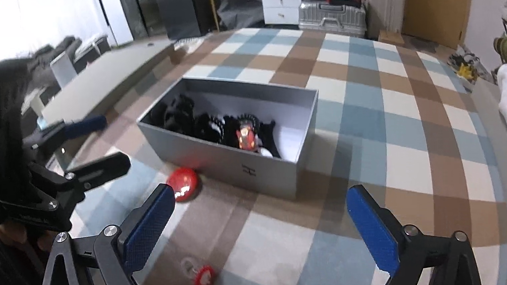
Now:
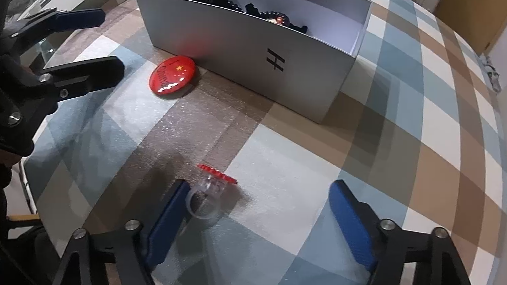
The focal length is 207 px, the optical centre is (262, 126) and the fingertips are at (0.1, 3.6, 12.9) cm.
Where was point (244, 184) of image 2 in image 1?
[247, 255]
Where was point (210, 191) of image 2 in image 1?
[223, 266]
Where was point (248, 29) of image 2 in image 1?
[225, 155]
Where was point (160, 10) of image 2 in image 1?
[161, 139]
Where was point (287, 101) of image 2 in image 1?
[267, 191]
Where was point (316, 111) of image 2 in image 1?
[288, 194]
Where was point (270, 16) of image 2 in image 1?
[244, 119]
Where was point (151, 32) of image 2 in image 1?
[156, 149]
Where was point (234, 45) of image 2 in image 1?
[220, 163]
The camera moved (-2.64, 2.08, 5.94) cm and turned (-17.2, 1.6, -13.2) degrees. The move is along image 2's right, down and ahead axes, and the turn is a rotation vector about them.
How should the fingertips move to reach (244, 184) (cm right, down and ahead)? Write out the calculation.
Same point in image 1: (247, 255)
Lens distortion: too large to triangulate
Depth ≈ 12.3 cm
Right of the camera ≈ -1.1 cm
Down from the camera ≈ 3.6 cm
From the fingertips = (right, down, depth) - fingertips = (-1.1, 3.6, 12.3) - (0.1, 3.6, 12.9) = (-1.2, 0.0, -0.6) cm
Between the fingers? yes
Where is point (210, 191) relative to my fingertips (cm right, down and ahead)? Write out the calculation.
Same point in image 1: (223, 266)
Lens distortion: too large to triangulate
Depth ≈ 11.2 cm
Right of the camera ≈ -2.9 cm
Down from the camera ≈ 3.8 cm
From the fingertips = (right, down, depth) - fingertips = (-2.9, 3.8, 11.2) - (0.1, 3.6, 12.9) = (-3.0, 0.2, -1.7) cm
Between the fingers? maybe
